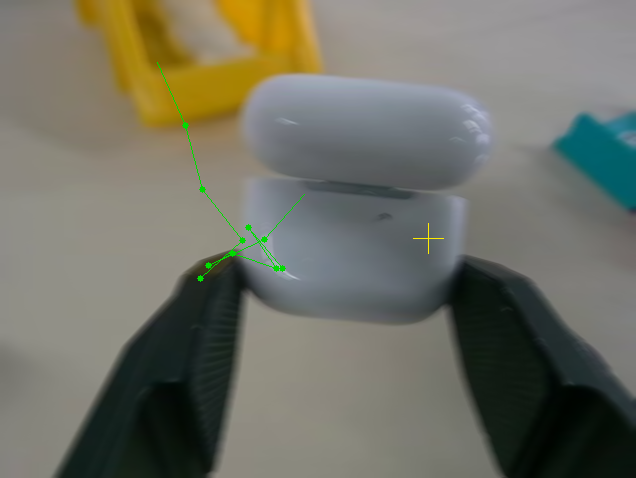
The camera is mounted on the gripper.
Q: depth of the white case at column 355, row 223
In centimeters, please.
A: 8.7 cm
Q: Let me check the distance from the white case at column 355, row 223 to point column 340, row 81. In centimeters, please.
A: 3.0 cm
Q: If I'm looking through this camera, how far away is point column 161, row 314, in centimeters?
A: 6.9 cm
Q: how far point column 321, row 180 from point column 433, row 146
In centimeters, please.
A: 2.4 cm
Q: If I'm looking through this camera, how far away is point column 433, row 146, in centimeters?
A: 7.7 cm
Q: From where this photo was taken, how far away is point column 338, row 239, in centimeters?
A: 8.7 cm
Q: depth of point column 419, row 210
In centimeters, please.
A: 8.6 cm
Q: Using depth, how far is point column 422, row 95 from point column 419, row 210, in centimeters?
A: 2.4 cm
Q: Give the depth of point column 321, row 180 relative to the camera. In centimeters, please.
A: 8.6 cm
